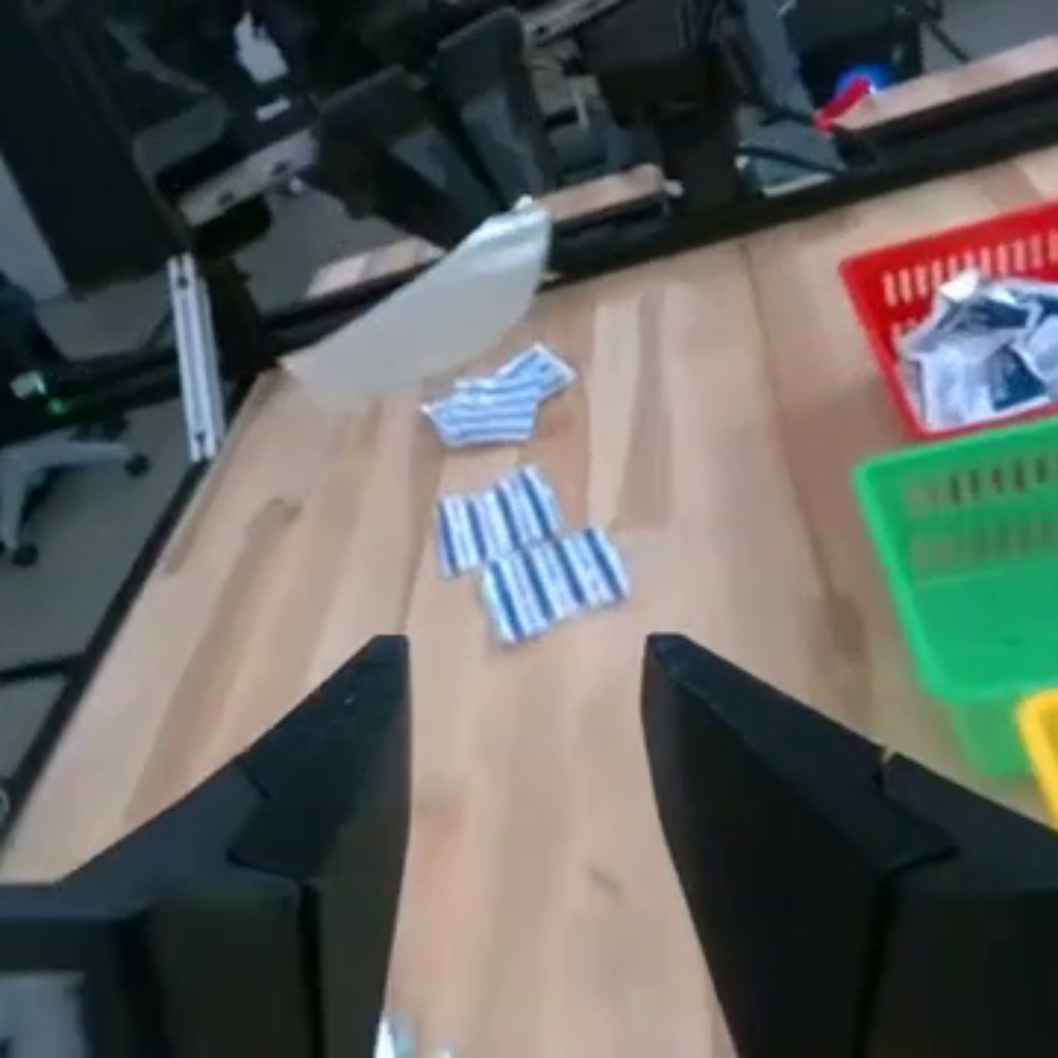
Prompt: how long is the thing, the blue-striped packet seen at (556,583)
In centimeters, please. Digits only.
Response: 6.4

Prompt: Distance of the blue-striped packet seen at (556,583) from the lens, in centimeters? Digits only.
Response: 43.8

